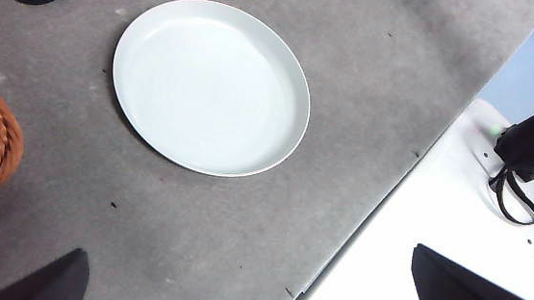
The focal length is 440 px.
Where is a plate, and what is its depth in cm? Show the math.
Location: (211, 86)
Edges: (126, 28), (296, 147)
Apparent size = sqrt((296 - 126)**2 + (147 - 28)**2) = 208 px
Real size ~ 19.0 cm
Depth = focal length * real size / apparent size = 440 * 19.0 / 208 = 40.2 cm
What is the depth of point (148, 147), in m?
0.372
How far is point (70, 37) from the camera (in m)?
0.386
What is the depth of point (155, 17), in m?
0.413
